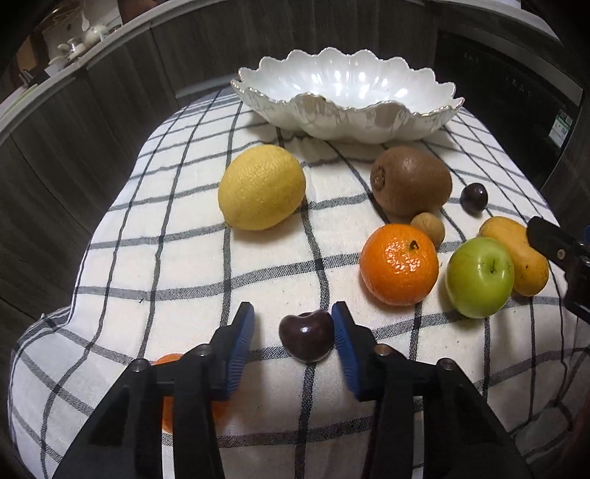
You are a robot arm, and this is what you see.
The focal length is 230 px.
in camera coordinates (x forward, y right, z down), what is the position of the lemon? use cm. (13.0, -1.8, -3.6)
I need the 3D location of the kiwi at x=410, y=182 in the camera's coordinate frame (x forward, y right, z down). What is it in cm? (12.9, 7.7, -4.5)
